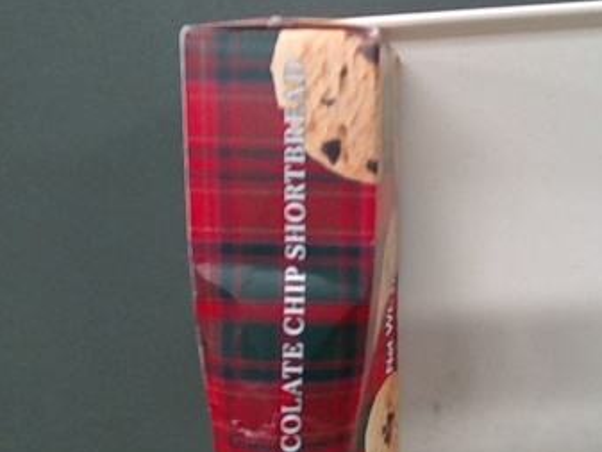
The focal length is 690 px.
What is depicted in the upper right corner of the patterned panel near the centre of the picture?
It is a printed image of a light brown biscuit with dark chocolate chips.
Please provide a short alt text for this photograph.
A red and green tartan package of chocolate chip shortbread rests beside a pale surface against a dark background.
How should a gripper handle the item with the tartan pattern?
It should be grasped gently by its opposite sides, as the packaging appears to be thin cardboard that is already dented.
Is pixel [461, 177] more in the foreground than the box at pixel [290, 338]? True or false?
false
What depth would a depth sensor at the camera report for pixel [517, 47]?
about 8.2 inches
